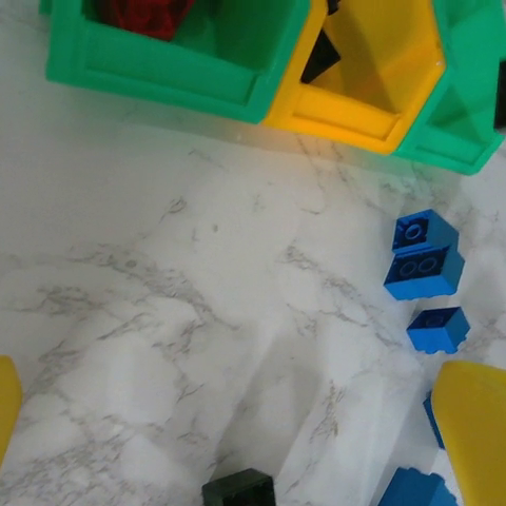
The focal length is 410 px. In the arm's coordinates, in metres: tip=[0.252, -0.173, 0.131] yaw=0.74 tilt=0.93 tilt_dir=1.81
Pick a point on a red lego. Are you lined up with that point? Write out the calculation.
Red lego: at (154, 18)
Going straight down, the gripper lands at: (87, 369)
Gap right in the image: about 0.011 m
Gap up in the image: about 0.187 m
Image right, in the arm's axes = (cos(yaw), sin(yaw)) = (cos(0.74), sin(0.74)) = (0.738, 0.674)
Image up, in the arm's axes = (-sin(yaw), cos(yaw)) = (-0.674, 0.738)
Move = gap right * image right + gap up * image up = 0.011 * (0.738, 0.674) + 0.187 * (-0.674, 0.738) = (-0.118, 0.145) m
Target = tip + move = (0.252, -0.173) + (-0.118, 0.145) = (0.134, -0.028) m
Length of the move = sqrt((-0.118)^2 + 0.145^2) = 0.187 m
Lined up (within 0.02 m)? 0.187 >= 0.02, so no
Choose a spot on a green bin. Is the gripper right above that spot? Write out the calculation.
Green bin: at (221, 65)
Going straight down, the gripper lands at: (87, 369)
Gap right in the image: about 0.042 m
Gap up in the image: about 0.154 m
Image right, in the arm's axes = (cos(yaw), sin(yaw)) = (cos(0.74), sin(0.74)) = (0.738, 0.674)
Image up, in the arm's axes = (-sin(yaw), cos(yaw)) = (-0.674, 0.738)
Move = gap right * image right + gap up * image up = 0.042 * (0.738, 0.674) + 0.154 * (-0.674, 0.738) = (-0.073, 0.142) m
Target = tip + move = (0.252, -0.173) + (-0.073, 0.142) = (0.179, -0.031) m
Length of the move = sqrt((-0.073)^2 + 0.142^2) = 0.160 m
Lined up (within 0.02 m)? 0.160 >= 0.02, so no
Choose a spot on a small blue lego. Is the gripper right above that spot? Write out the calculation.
Small blue lego: at (435, 331)
Going straight down, the gripper lands at: (87, 369)
Gap right in the image: about 0.242 m
Gap up in the image: about 0.027 m
Image right, in the arm's axes = (cos(yaw), sin(yaw)) = (cos(0.74), sin(0.74)) = (0.738, 0.674)
Image up, in the arm's axes = (-sin(yaw), cos(yaw)) = (-0.674, 0.738)
Move = gap right * image right + gap up * image up = 0.242 * (0.738, 0.674) + 0.027 * (-0.674, 0.738) = (0.160, 0.183) m
Target = tip + move = (0.252, -0.173) + (0.160, 0.183) = (0.412, 0.010) m
Length of the move = sqrt(0.160^2 + 0.183^2) = 0.243 m
Lined up (within 0.02 m)? 0.243 >= 0.02, so no
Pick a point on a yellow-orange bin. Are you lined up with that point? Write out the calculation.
Yellow-orange bin: at (386, 84)
Going straight down, the gripper lands at: (87, 369)
Gap right in the image: about 0.188 m
Gap up in the image: about 0.205 m
Image right, in the arm's axes = (cos(yaw), sin(yaw)) = (cos(0.74), sin(0.74)) = (0.738, 0.674)
Image up, in the arm's axes = (-sin(yaw), cos(yaw)) = (-0.674, 0.738)
Move = gap right * image right + gap up * image up = 0.188 * (0.738, 0.674) + 0.205 * (-0.674, 0.738) = (0.001, 0.278) m
Target = tip + move = (0.252, -0.173) + (0.001, 0.278) = (0.253, 0.105) m
Length of the move = sqrt(0.001^2 + 0.278^2) = 0.278 m
Lined up (within 0.02 m)? 0.278 >= 0.02, so no
